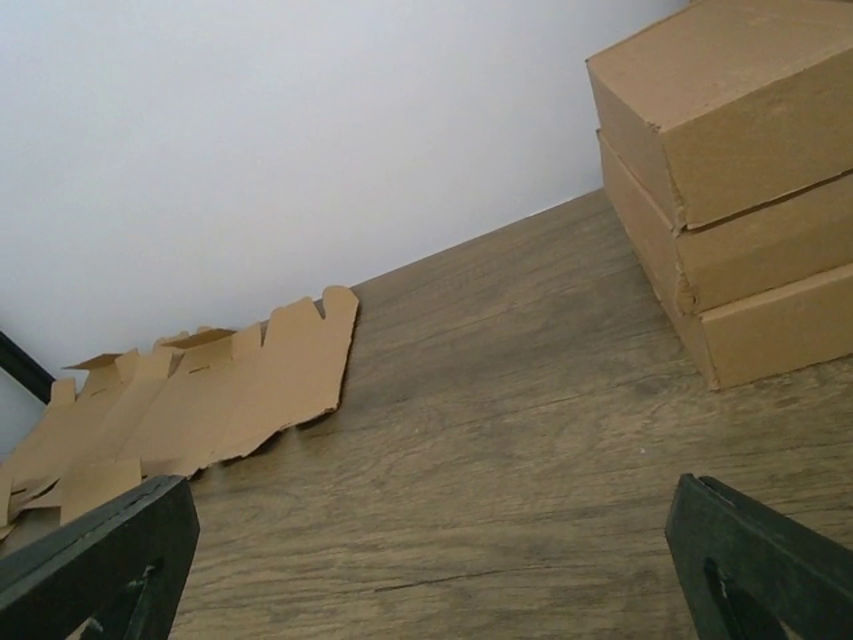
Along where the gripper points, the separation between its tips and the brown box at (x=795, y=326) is 16.1cm.
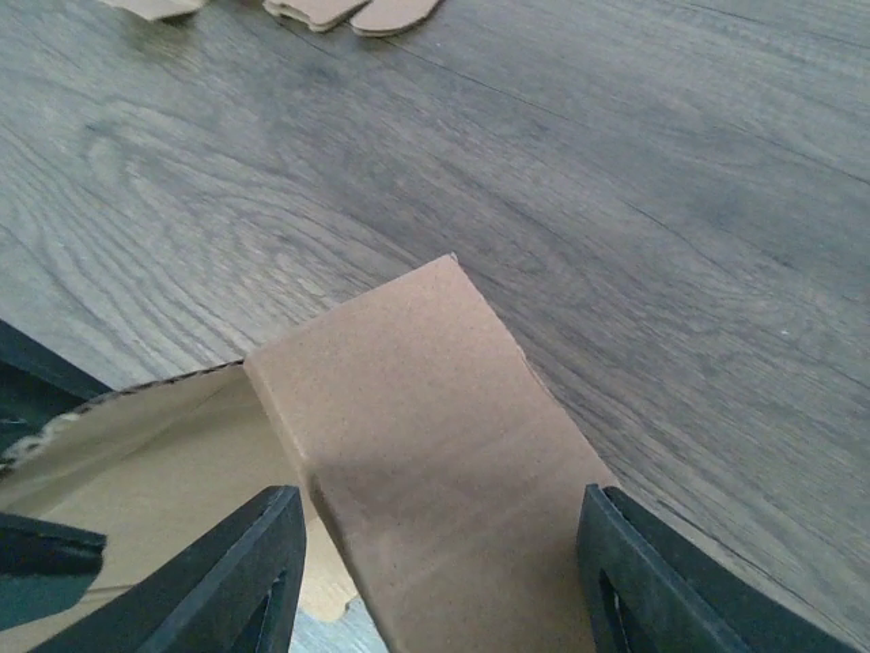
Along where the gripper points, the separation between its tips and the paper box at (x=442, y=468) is 0.9cm.
